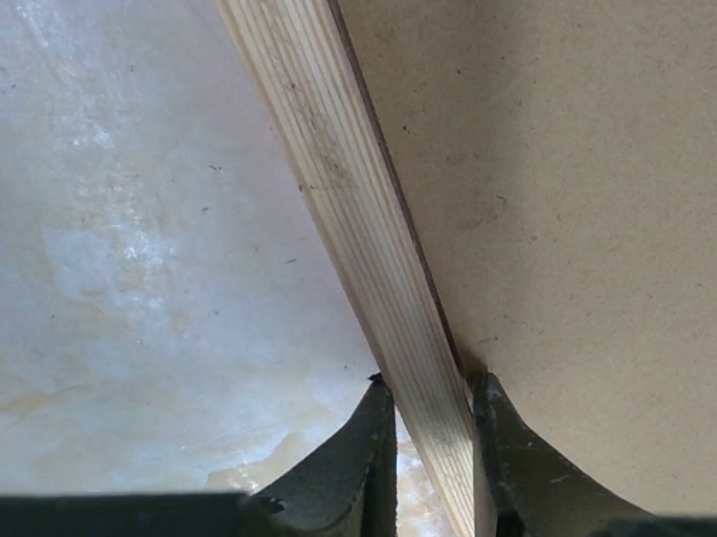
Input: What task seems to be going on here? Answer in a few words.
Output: Gripping a wooden strip
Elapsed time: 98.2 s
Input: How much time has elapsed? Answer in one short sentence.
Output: The elapsed time is 98.2 s.
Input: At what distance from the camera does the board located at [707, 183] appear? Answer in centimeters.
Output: 13.8 centimetres
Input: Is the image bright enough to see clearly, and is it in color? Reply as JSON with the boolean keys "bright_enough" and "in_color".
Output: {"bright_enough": true, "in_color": true}
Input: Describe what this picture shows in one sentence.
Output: A dark two-fingered gripper is positioned around a light wooden strip with visible grain, with a brown board-like surface on the right and a pale, stained surface on the left.
